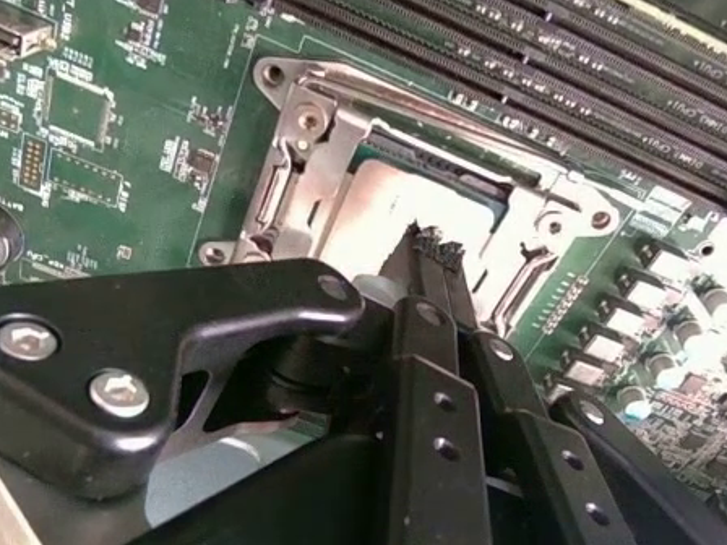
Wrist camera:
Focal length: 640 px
Prompt: What's the distance to the point at (714, 451) from the camera position in inches? Just the number.
Response: 8.4

Prompt: Report the point-to-point distance between the point at (383, 390) and the point at (130, 453). I need it in inches. Just the number.
Response: 1.6

Prompt: Checking: how far is the point at (305, 133) from my camera right now in inches? Just the number.
Response: 6.4

Prompt: The point at (489, 83) is how far from the camera in inches? Just the number.
Response: 6.1

Prompt: depth of the point at (696, 175) relative to the point at (383, 390), how much more
I need it in inches. Just the number.
Response: 2.5

Prompt: What's the camera depth reading for the point at (130, 453) in inches? Just the number.
Response: 2.7

Prompt: How far is the point at (460, 544) from me, looking through this camera in inches? Just the number.
Response: 2.6

Prompt: distance the point at (305, 133) and the point at (460, 544)
I need it in inches. Just the number.
Response: 4.6

